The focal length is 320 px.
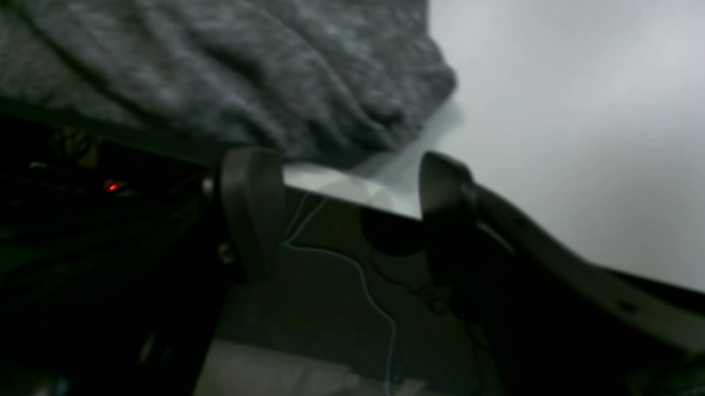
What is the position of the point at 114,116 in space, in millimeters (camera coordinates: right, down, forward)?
(-82, -28, 109)

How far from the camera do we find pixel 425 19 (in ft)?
0.413

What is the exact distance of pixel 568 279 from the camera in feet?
0.191

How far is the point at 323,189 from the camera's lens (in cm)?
12.1

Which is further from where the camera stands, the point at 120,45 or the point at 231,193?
the point at 120,45

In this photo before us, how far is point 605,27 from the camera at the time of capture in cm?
13.5

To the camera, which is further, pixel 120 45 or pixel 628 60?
pixel 628 60

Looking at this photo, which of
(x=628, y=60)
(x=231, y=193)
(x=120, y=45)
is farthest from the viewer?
(x=628, y=60)

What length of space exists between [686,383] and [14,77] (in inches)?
7.32

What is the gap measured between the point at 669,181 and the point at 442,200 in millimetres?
130

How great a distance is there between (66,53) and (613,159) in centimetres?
21.5

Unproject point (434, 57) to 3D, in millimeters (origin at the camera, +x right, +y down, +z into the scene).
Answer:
(31, -54, 123)

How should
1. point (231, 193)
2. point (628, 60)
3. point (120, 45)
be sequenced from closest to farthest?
point (231, 193) → point (120, 45) → point (628, 60)

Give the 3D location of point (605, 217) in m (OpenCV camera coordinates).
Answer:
(0.113, 0.009, 0.141)

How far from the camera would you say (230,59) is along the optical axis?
0.109m

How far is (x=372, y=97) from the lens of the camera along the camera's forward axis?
11.7 centimetres

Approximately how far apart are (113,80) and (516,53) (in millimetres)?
150

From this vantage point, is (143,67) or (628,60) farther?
(628,60)

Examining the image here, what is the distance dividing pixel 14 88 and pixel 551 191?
0.208 meters

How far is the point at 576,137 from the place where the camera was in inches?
5.39

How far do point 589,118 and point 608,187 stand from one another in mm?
32

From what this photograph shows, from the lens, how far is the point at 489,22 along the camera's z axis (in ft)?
0.424

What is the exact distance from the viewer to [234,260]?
0.083m
